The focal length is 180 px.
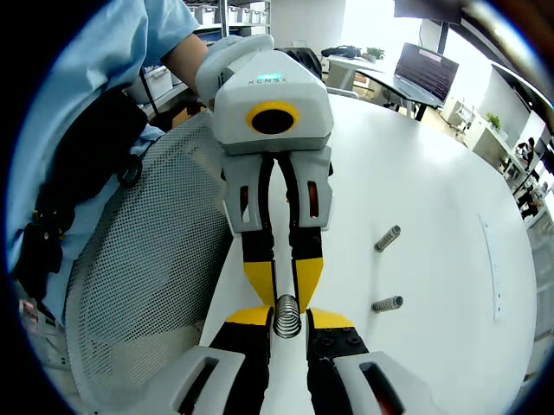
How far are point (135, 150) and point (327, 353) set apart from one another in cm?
24.7

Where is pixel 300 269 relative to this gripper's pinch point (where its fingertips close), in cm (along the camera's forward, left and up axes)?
(0.3, -0.7, 2.7)

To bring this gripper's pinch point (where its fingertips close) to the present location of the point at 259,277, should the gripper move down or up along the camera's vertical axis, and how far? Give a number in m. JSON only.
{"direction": "up", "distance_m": 0.020}

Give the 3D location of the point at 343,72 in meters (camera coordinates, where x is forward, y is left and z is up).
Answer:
(1.526, -0.664, 1.711)

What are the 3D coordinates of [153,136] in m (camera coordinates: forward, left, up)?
(0.169, 0.166, 0.106)

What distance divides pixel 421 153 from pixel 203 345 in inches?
25.51

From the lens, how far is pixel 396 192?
0.312 metres

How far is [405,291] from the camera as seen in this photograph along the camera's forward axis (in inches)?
8.45

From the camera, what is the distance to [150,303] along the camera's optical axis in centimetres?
16.9

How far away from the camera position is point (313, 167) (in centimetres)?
13.0

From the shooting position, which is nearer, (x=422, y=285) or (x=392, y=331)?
(x=392, y=331)

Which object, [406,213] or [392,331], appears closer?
[392,331]

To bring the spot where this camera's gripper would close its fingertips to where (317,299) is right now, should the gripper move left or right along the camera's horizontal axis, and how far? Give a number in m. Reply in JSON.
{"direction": "right", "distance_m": 0.036}

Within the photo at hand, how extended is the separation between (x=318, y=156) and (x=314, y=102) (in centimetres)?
5.6

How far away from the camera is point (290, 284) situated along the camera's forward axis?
0.227 metres

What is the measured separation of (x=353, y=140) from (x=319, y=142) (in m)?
0.345

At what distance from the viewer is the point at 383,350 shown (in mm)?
173

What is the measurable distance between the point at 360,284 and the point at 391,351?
4.51 inches

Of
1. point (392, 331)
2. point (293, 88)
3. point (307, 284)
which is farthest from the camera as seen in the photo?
point (392, 331)

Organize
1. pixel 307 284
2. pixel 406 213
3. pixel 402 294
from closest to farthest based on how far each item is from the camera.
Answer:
pixel 307 284 → pixel 402 294 → pixel 406 213

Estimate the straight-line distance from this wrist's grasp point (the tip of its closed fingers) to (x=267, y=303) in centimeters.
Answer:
1.9

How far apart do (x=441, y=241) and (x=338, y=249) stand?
0.220 metres

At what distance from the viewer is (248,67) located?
0.229ft

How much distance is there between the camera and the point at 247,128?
0.303 feet

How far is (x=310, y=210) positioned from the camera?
130 millimetres

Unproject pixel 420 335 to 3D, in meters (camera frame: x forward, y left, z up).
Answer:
(0.176, -0.199, -0.170)

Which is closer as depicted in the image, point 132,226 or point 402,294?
point 132,226
